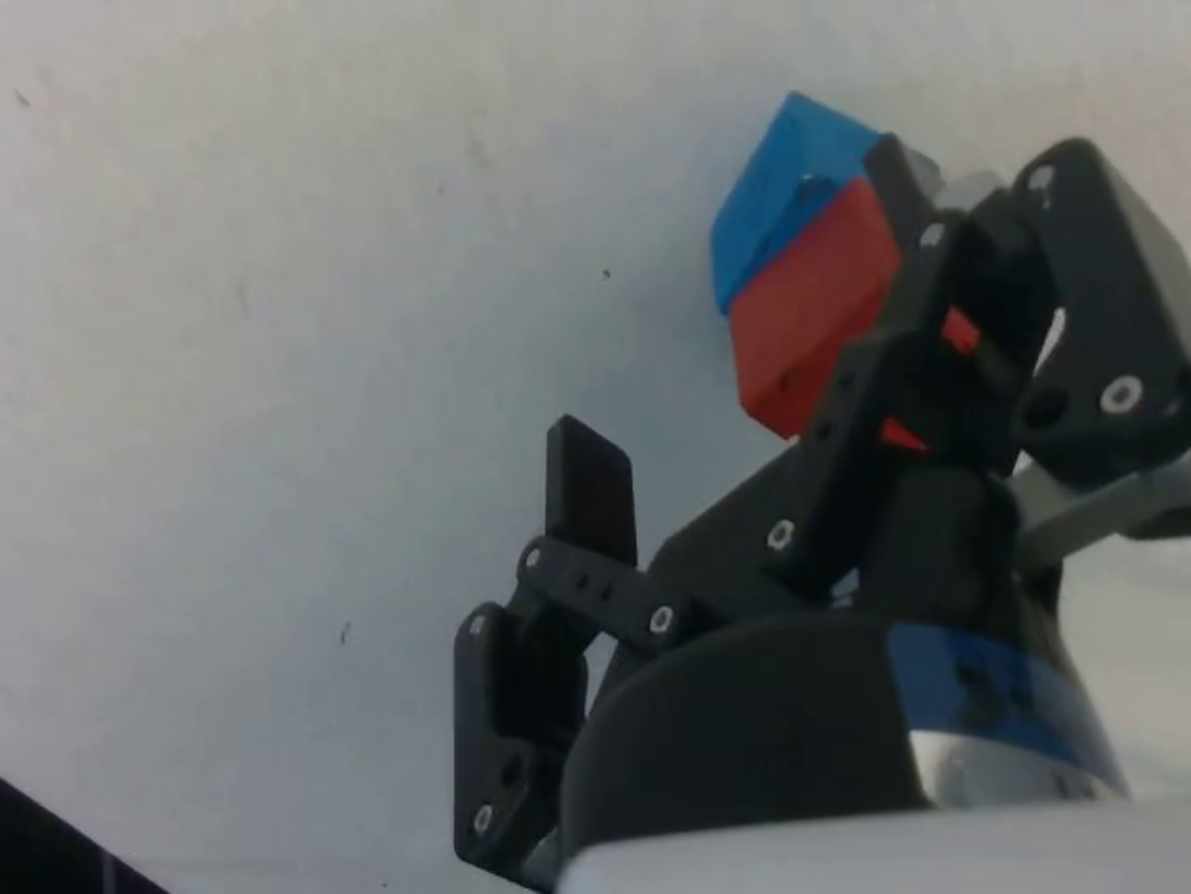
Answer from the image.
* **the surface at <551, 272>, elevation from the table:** 0 millimetres
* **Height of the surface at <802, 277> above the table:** 71 millimetres
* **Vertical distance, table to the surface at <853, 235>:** 75 millimetres
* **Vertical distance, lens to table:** 319 millimetres
